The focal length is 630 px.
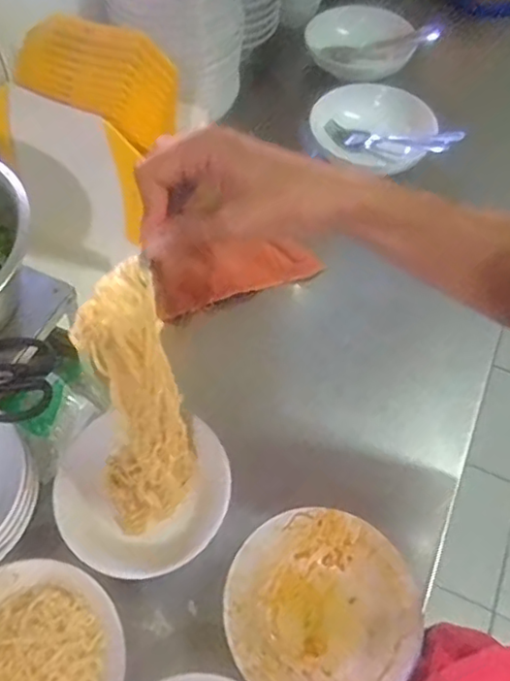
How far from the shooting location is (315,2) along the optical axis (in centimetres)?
102.6

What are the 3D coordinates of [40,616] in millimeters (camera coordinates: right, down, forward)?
(-176, 225, 521)

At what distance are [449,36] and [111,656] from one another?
120.7 centimetres

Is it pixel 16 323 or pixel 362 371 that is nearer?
pixel 16 323

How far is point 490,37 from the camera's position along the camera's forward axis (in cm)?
118.9

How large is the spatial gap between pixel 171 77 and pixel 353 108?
342mm

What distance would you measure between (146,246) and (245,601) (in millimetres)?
319

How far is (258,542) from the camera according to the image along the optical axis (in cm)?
55.6

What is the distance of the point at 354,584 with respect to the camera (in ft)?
1.876

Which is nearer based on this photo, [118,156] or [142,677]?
[142,677]

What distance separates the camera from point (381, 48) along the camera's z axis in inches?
38.36

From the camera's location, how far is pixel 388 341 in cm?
71.4

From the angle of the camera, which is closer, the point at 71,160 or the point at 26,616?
the point at 26,616

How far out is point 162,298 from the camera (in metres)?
0.728

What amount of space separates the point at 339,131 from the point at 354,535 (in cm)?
55.9

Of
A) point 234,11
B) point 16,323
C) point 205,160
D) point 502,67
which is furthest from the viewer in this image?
point 502,67

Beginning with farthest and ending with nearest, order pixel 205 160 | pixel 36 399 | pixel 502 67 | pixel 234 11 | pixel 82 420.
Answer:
pixel 502 67
pixel 234 11
pixel 82 420
pixel 36 399
pixel 205 160

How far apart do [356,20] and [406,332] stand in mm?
557

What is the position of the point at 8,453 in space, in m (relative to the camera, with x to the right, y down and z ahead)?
(-0.226, 0.103, 0.575)

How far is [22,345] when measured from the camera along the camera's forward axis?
54.0 cm

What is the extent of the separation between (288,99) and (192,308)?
564 millimetres

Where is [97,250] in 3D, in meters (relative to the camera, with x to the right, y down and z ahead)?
(-0.189, -0.108, 0.742)

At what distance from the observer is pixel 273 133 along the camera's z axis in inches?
45.17
